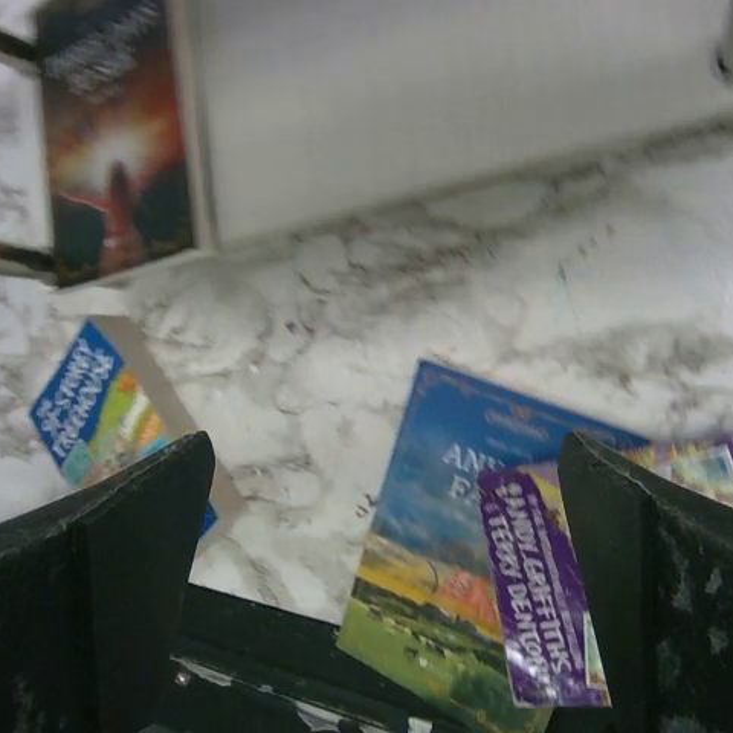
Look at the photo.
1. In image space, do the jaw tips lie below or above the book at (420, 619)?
above
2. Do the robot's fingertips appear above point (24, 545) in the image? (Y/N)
Y
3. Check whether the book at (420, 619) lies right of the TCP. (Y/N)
Y
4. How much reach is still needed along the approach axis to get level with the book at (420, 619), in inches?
2 inches
